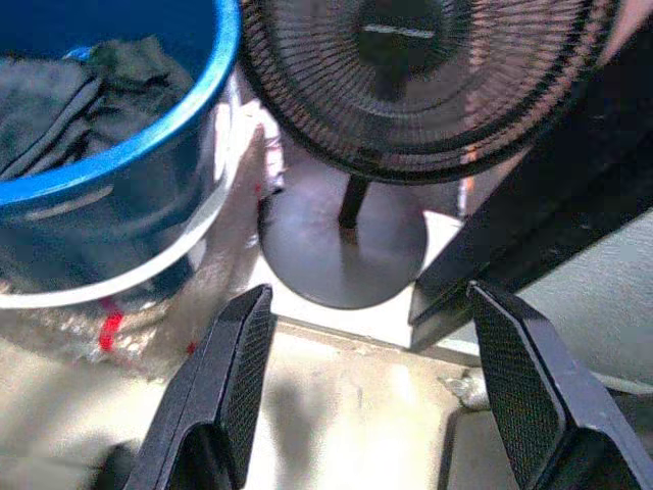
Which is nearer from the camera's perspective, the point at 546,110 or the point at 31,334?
the point at 546,110

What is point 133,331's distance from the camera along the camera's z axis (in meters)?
0.45

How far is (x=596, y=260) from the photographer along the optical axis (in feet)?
1.13

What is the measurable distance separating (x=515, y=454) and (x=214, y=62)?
0.27m

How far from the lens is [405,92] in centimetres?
41.0

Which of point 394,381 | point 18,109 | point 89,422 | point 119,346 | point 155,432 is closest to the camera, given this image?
point 155,432

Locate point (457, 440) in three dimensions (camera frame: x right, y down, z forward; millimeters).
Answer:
(206, 328, 668)

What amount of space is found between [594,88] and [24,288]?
19.53 inches

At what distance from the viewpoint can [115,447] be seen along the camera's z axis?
24.52 inches

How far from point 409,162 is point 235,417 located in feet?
1.37

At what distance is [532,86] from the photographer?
0.38m

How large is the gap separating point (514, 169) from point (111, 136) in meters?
0.41

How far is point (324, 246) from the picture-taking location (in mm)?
760

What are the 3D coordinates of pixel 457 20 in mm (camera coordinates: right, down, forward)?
(110, -189, 358)

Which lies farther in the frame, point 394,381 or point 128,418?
point 394,381

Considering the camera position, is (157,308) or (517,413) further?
(157,308)

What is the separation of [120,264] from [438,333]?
47.6 cm

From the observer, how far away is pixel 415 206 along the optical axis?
2.753 ft

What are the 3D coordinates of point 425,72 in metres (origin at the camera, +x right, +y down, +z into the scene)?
(0.091, -0.158, 0.393)

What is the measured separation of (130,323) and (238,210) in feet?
0.73

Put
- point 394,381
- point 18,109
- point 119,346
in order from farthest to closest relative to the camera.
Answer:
1. point 394,381
2. point 119,346
3. point 18,109

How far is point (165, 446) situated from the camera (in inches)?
2.51

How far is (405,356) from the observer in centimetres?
76.2
